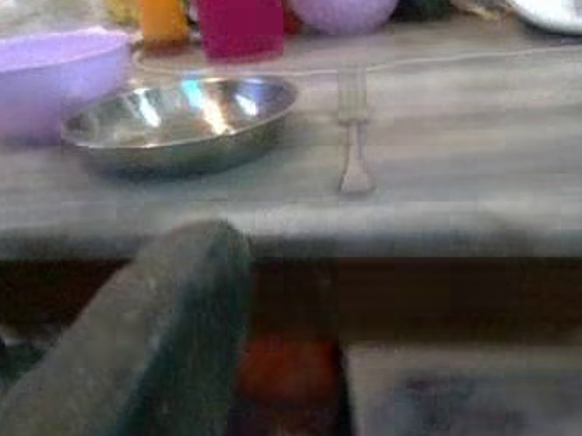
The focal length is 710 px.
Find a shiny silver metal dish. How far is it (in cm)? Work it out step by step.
Position in the image: (179, 117)
Endpoints: (65, 124), (284, 124)
Span in pixels = 284 - 65 = 219 px
Physical span ≈ 14.4 cm
Distance = focal length * physical span / span in pixels = 710 * 14.4 / 219 = 46.7 cm
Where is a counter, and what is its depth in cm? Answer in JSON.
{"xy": [568, 169], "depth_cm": 39.7}
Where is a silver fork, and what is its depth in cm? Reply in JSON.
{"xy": [355, 143], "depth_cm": 45.7}
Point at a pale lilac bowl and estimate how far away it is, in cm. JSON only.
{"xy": [26, 77], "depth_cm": 45.2}
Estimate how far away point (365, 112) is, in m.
0.515
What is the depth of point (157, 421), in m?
0.065
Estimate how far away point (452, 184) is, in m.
0.390
